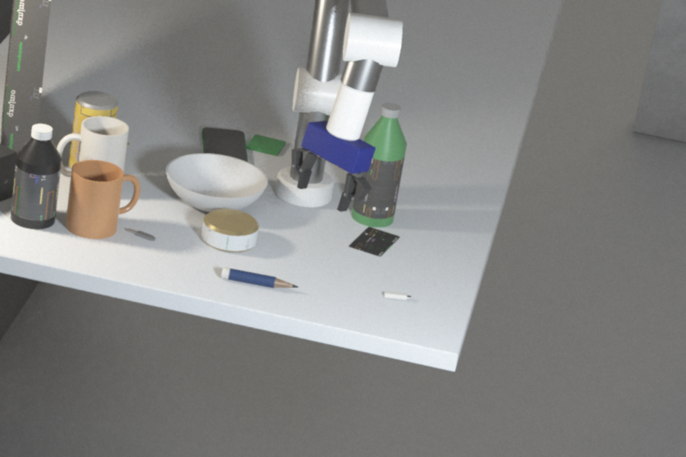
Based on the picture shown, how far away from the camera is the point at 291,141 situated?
13.634 ft

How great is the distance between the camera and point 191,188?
154.42 inches

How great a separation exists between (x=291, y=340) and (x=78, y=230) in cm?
156.2

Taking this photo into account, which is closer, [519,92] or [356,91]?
[356,91]

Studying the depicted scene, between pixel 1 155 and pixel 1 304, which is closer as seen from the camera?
pixel 1 155

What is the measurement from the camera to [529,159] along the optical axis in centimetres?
627.7

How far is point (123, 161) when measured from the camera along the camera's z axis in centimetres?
385.0

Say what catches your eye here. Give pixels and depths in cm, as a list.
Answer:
- card [374, 241]: 386.2 cm
- tile [266, 145]: 411.3 cm

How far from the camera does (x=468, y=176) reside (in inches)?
162.80

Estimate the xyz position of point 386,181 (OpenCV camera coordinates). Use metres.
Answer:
(0.068, -0.073, 3.876)

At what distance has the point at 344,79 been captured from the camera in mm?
3555

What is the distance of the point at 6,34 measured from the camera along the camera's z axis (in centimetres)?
457.4

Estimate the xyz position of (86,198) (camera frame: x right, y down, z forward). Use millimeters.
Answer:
(-381, -45, 3701)

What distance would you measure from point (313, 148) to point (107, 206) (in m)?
0.337

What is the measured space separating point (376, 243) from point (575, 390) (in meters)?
1.478

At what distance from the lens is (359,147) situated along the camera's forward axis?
3563mm

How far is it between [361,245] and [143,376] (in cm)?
128.0
